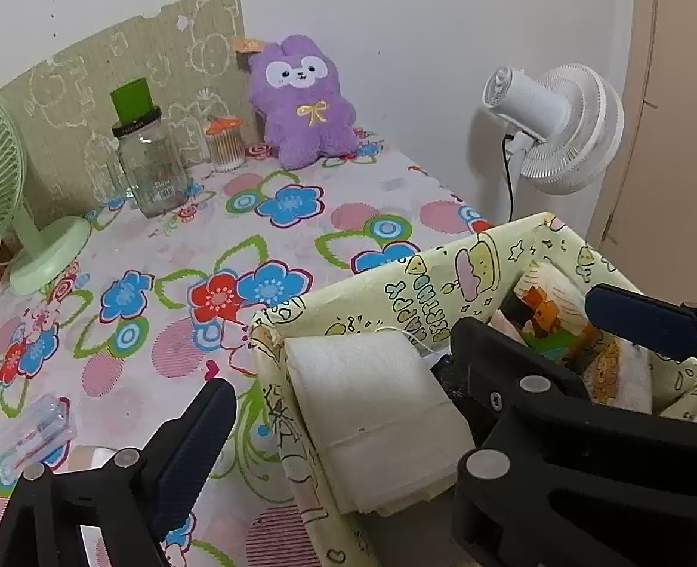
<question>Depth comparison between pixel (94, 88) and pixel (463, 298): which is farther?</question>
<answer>pixel (94, 88)</answer>
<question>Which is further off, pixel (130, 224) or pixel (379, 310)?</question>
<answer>pixel (130, 224)</answer>
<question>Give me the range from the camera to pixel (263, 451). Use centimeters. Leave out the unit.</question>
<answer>22.1</answer>
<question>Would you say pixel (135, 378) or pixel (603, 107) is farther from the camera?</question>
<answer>pixel (603, 107)</answer>
